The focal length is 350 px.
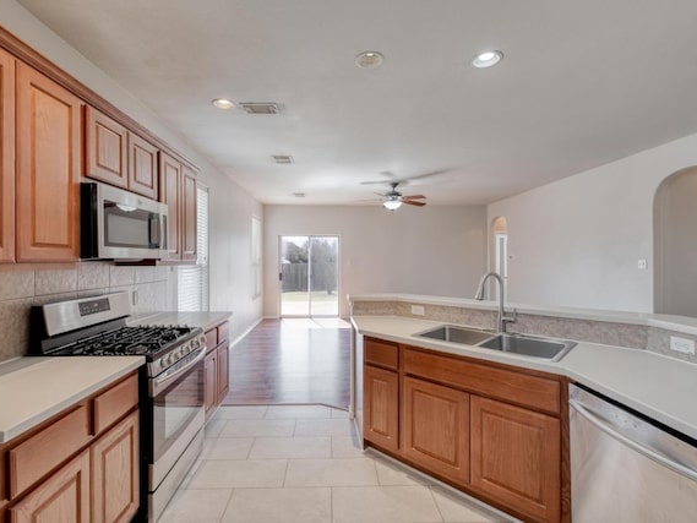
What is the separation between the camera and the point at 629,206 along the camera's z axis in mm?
4540

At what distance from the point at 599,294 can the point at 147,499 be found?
5.62 metres

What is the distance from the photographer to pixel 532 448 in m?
1.81

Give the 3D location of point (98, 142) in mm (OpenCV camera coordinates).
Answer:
(-1381, -655, 1873)

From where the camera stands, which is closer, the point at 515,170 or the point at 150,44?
the point at 150,44

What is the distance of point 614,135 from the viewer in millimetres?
3705

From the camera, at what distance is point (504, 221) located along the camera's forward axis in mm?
8533

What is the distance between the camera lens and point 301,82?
2.45m

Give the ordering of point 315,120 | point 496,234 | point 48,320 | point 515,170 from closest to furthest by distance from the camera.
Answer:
point 48,320 < point 315,120 < point 515,170 < point 496,234

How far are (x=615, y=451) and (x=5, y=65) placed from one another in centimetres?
285

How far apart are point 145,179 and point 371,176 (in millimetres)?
3522

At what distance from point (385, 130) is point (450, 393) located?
245cm

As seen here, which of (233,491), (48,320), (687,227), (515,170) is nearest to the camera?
(48,320)

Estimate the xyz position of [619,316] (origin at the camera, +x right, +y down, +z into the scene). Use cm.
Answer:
(159, 32, 213)

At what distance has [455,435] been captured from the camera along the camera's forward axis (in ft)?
6.85

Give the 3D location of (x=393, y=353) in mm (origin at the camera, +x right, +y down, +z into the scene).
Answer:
(299, 619, 2378)

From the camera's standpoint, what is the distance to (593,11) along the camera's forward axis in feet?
6.01

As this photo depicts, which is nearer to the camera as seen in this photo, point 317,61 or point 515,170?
point 317,61

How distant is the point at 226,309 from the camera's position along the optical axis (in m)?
5.16

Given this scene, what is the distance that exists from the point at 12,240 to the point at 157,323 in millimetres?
1467

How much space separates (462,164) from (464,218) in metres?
4.07

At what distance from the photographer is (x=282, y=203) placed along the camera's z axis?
26.4 feet

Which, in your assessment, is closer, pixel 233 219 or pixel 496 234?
pixel 233 219
